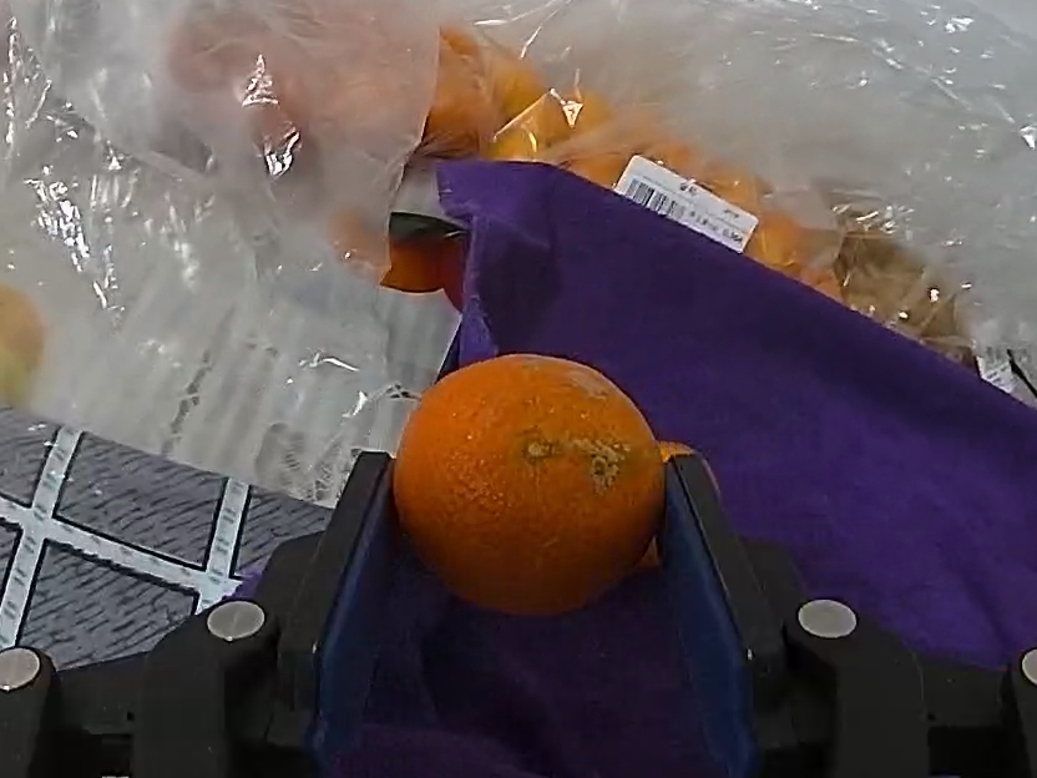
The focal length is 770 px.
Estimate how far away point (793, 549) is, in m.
0.220
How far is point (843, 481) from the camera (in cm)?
25.4
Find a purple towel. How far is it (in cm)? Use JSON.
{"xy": [800, 428], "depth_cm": 26.8}
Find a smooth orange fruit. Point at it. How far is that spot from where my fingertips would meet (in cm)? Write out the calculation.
Where the fingertips would meet: at (529, 477), depth ≈ 13.1 cm
Smooth orange fruit: at (530, 479), depth ≈ 10.0 cm
Ahead = object depth - fingertip depth = 10.0 - 13.1 = -3.1 cm
Right of the fingertips ≈ 0.0 cm
Down from the fingertips ≈ -0.8 cm
Total distance = √(ahead² + right² + down²) = √((-3.1)² + 0.0² + (-0.8)²) = 3.2 cm
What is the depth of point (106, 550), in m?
0.142
